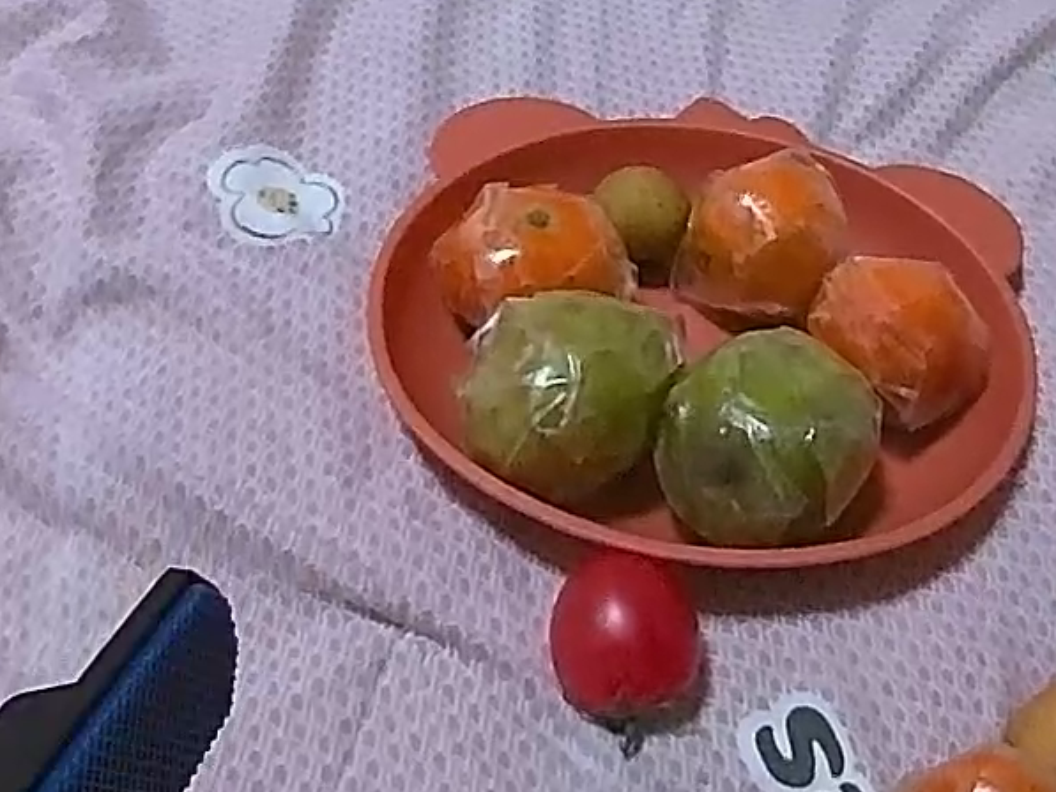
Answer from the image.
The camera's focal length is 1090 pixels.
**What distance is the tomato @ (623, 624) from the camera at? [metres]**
Depth: 0.196 m.

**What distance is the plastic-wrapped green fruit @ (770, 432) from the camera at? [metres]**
Depth: 0.210 m.

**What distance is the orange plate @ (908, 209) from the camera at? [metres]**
Depth: 0.288 m.

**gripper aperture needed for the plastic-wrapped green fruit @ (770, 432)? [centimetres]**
It's about 4.5 cm across.

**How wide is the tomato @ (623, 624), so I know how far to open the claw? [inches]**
My estimate is 1.2 in.

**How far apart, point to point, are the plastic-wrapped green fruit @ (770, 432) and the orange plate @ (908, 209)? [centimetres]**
It comes to 10.3 cm.

